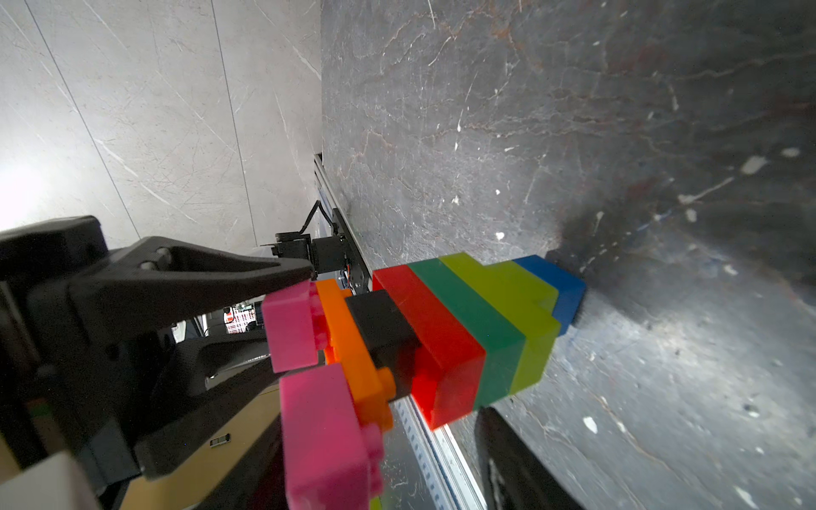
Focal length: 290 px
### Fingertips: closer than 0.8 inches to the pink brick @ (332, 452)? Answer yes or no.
No

